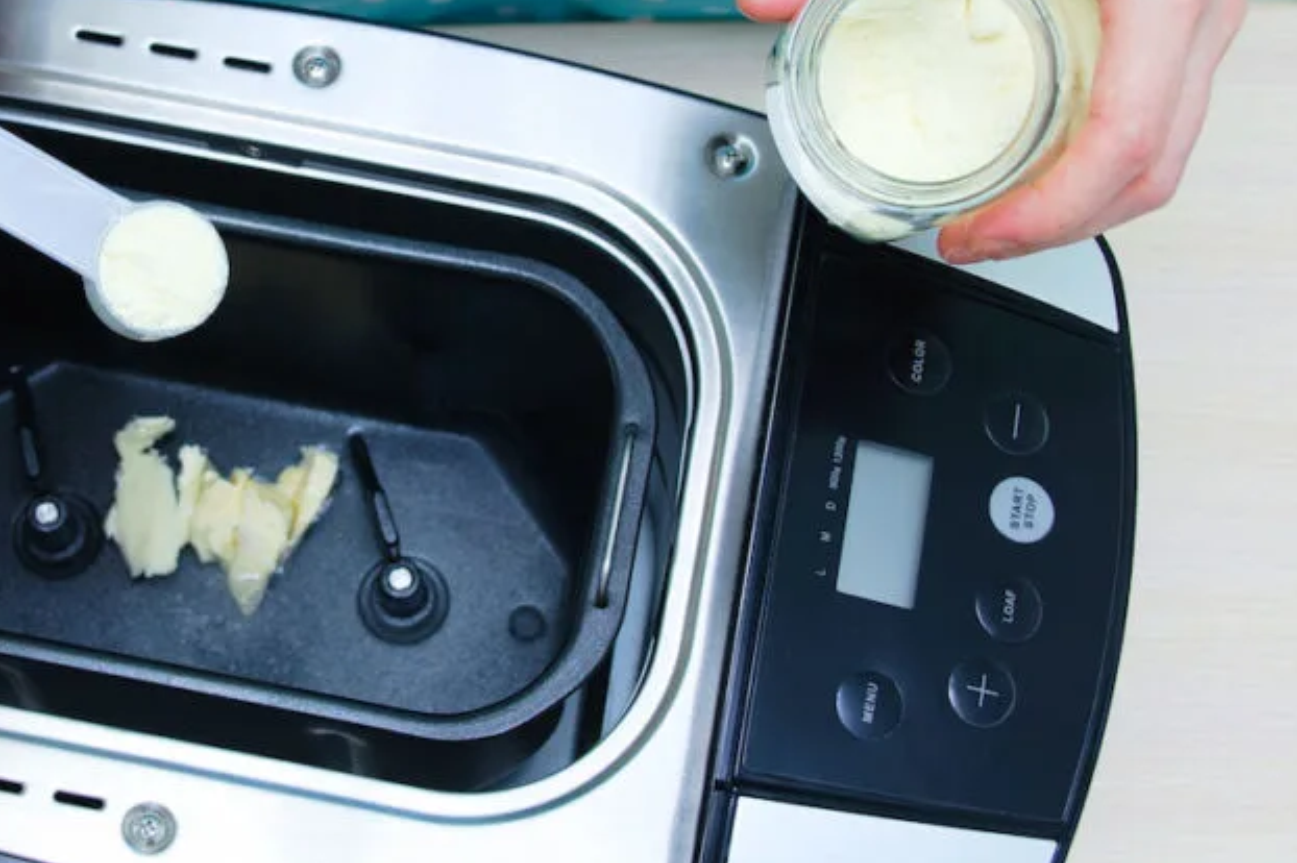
Is it the black control panel near (933, 543) or pixel (307, 595) that's closer to the camera?
Answer: the black control panel near (933, 543)
Checking: how far is the white plastic spoon near (61, 215) from the jar with white contents near (935, 76)?
Answer: 21.8 centimeters
What's the camera's distance to the jar with white contents near (935, 76)?
Answer: 47.4 centimeters
Work out how far the white plastic spoon is from the camera's viewpoint.
Answer: 53.7 centimeters
